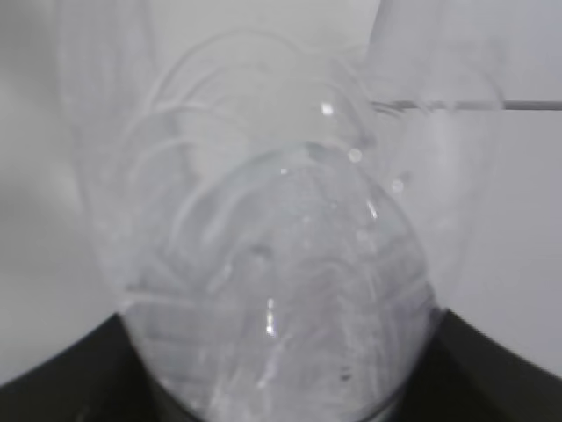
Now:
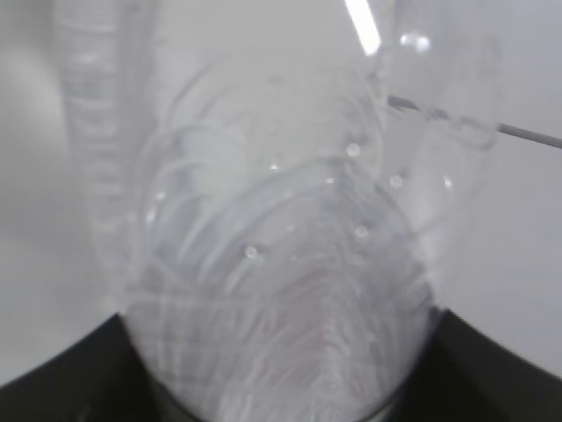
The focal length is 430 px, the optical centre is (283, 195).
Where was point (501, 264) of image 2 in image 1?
[542, 239]
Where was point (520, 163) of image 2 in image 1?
[535, 134]
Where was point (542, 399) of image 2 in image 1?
on the gripper
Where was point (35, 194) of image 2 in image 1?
[70, 280]
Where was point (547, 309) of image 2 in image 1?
out of view
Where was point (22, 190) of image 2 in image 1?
[58, 279]
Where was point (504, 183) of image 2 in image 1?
[524, 157]
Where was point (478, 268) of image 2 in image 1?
[519, 249]
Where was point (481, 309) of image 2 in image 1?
[533, 290]
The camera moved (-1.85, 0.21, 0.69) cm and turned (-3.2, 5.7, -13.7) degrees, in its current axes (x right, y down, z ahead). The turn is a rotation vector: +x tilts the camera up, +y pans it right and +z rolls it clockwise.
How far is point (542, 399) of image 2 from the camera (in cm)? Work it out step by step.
In image 1: it moves with the camera, so can't triangulate
Estimated depth ≈ 6.0 cm
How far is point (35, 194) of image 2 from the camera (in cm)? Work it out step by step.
In image 1: (70, 280)
Lens distortion: small
Corrected for the turn = (70, 280) rotated by (3.2, -5.7, 13.7) degrees = (3, 199)
Parallax in x = 3 − 35 = -32 px
Pixels from centre = 3 − 283 = -280 px
Depth = (focal length × move right − pixels from centre × move ahead) ÷ parallax = (430 × (-1.85) − (-280) × 0.69) ÷ (-32) = (-795.5 − (-193.2)) ÷ (-32) = -602.3 ÷ (-32) = 18.8 cm
